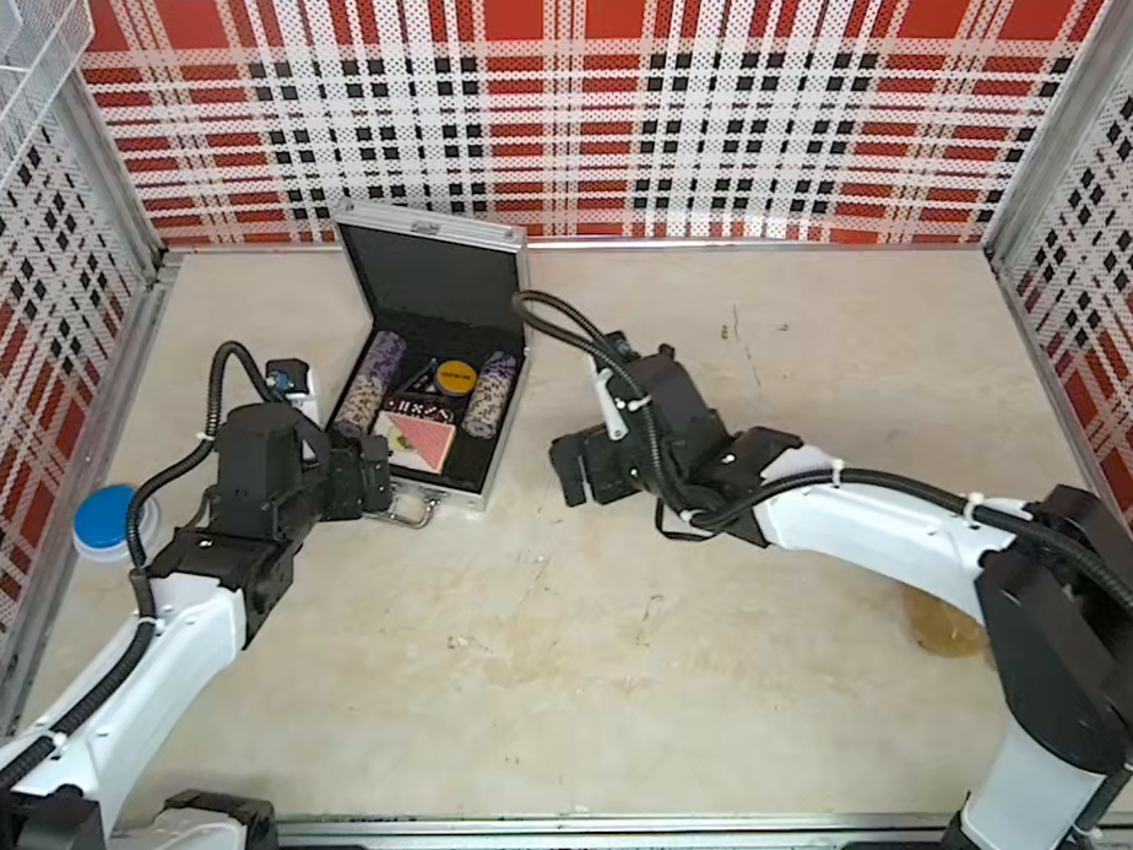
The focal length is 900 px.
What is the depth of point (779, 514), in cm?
61.8
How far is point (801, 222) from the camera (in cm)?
126.3
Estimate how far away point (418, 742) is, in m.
0.833
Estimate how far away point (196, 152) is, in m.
1.152
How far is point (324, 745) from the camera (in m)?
0.836
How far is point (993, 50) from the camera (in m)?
1.046
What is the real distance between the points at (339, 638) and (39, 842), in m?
0.505
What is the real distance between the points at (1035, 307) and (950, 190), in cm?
19.1
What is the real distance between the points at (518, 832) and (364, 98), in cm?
81.2
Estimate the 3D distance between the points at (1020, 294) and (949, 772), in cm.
68.0
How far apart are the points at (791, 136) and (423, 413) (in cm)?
58.8
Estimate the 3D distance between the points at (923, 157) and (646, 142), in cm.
36.0
